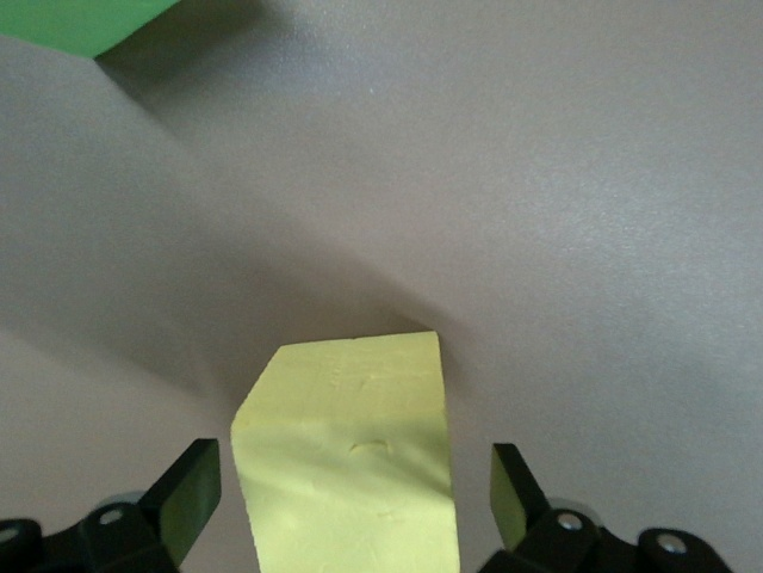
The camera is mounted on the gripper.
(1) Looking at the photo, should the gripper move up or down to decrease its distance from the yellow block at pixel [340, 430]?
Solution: up
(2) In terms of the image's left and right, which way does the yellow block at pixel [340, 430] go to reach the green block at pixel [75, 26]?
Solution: left
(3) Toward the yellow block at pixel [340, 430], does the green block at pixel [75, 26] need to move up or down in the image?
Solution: down
